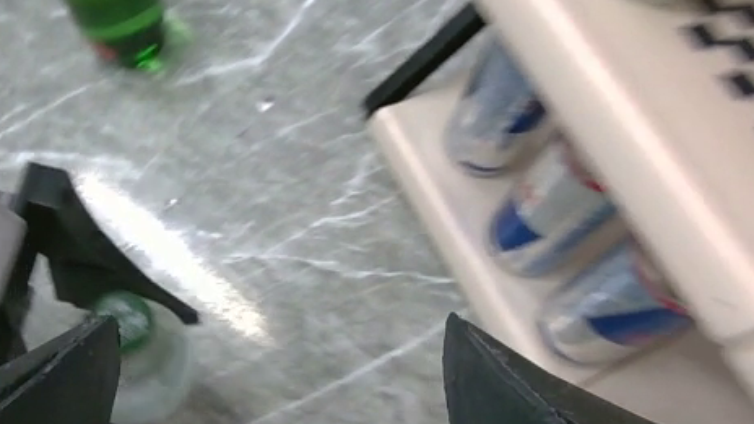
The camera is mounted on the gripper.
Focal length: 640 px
Question: Horizontal alignment with the can located at column 618, row 309 requires moving which way, left or right?
Answer: Relative to the end effector, the can located at column 618, row 309 falls on the right.

Question: How far away along the pointing direction is the can located at column 618, row 309 from the gripper fingertips? Roughly is fine.
Answer: Along where the gripper points, the separation between its tips and the can located at column 618, row 309 is 101 millimeters.

